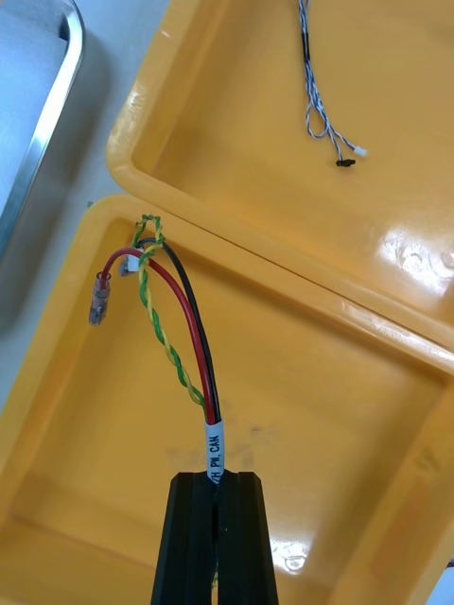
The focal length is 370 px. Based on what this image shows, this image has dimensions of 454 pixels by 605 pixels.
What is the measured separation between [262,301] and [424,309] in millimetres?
140

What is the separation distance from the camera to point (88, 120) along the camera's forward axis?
0.930 feet

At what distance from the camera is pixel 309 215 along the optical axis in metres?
0.300

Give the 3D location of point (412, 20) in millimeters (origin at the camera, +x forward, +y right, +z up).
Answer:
(286, 150, 218)

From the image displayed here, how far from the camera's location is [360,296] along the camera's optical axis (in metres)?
0.245

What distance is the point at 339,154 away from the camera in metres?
0.295

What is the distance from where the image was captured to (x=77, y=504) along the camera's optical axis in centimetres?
31.9

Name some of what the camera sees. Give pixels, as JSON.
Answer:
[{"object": "cable", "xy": [313, 90]}]

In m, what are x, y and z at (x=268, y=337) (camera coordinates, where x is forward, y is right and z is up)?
(0.311, 0.041, -0.029)

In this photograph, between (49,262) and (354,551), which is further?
(354,551)

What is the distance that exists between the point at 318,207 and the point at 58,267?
213 millimetres

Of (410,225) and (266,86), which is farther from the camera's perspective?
(410,225)

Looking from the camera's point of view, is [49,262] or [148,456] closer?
[49,262]

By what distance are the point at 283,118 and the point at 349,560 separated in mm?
392

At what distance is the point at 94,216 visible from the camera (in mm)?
228

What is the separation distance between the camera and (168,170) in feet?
0.948

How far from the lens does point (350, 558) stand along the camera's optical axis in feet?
1.119

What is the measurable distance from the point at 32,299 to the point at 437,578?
0.381 metres
